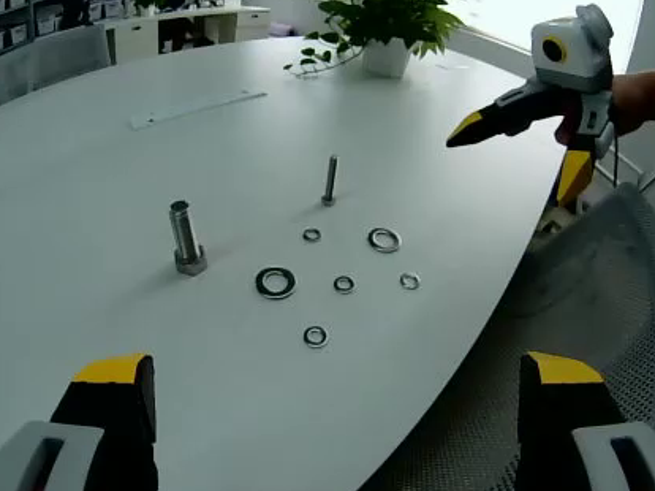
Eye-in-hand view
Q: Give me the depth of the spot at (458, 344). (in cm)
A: 25.5 centimeters
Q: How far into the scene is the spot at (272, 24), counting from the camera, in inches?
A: 128.6 inches
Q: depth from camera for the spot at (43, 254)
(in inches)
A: 10.1 inches
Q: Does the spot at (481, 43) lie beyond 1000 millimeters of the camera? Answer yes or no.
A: yes
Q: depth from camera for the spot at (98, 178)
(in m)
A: 0.362 meters
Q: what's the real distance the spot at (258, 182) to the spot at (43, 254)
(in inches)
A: 10.6 inches
